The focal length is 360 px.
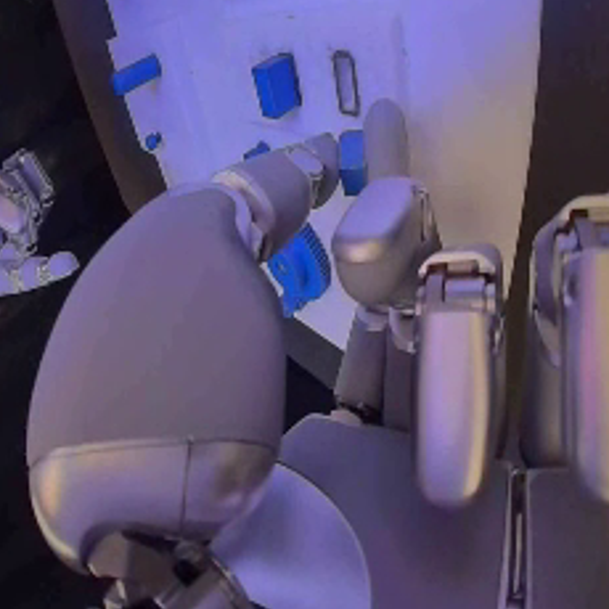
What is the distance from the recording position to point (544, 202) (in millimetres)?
119

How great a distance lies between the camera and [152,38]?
0.233 meters

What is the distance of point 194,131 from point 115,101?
0.870 ft

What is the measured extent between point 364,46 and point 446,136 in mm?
45

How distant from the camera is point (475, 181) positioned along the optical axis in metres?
0.134

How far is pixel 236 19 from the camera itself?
0.168 m

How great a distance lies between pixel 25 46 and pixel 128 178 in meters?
0.587

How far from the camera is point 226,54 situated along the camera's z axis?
7.51 inches

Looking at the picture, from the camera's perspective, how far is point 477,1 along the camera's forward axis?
0.302ft

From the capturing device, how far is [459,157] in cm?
13.3

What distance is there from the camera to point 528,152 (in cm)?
11.2

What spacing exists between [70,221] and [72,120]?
24.9 cm

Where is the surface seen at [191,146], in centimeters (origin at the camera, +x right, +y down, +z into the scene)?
(-9.6, -10.3, 28.3)

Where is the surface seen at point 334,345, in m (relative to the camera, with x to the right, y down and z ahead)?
(0.026, 0.029, 0.312)

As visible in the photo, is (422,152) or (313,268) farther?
(313,268)

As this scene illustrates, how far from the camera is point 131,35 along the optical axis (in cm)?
25.6

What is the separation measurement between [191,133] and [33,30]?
0.879 m

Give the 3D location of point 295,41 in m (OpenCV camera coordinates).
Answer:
(-0.005, -0.097, 0.147)

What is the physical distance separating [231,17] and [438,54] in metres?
0.127
